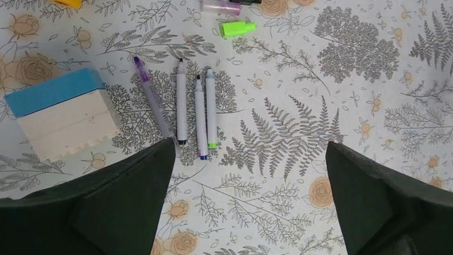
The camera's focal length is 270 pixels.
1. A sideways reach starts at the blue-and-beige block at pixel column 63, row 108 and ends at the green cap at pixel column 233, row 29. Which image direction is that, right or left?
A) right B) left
A
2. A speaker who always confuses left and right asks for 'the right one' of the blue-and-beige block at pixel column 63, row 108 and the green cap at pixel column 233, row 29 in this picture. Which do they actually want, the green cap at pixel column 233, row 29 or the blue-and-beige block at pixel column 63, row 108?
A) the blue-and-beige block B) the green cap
A
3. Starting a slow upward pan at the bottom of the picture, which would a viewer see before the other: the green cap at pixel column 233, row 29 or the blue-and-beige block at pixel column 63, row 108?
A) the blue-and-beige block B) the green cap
A
